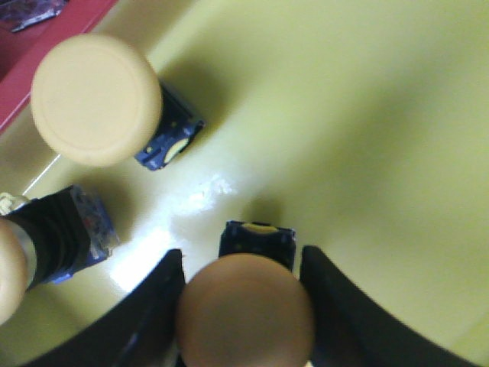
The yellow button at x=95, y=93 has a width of 3.8 cm.
